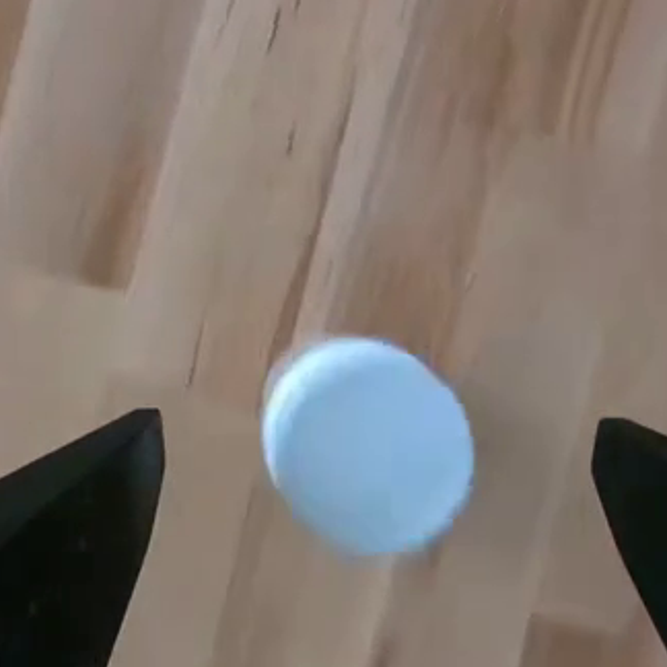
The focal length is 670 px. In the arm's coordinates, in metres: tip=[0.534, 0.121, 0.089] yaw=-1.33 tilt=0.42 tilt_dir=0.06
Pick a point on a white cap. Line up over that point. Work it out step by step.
White cap: at (363, 418)
Going straight down, the gripper lands at: (384, 446)
Offset right in the image ≈ -0.004 m
Offset up in the image ≈ 0.005 m
Image right, in the arm's axes = (cos(yaw), sin(yaw)) = (cos(-1.33), sin(-1.33)) = (0.238, -0.971)
Image up, in the arm's axes = (-sin(yaw), cos(yaw)) = (0.971, 0.238)
Move = offset right * image right + offset up * image up = -0.004 * (0.238, -0.971) + 0.005 * (0.971, 0.238) = (0.004, 0.005) m
Target = tip + move = (0.534, 0.121) + (0.004, 0.005) = (0.538, 0.126) m
Length of the move = sqrt(0.004^2 + 0.005^2) = 0.006 m
Lined up already (within 0.02 m)? 0.006 < 0.02, so yes
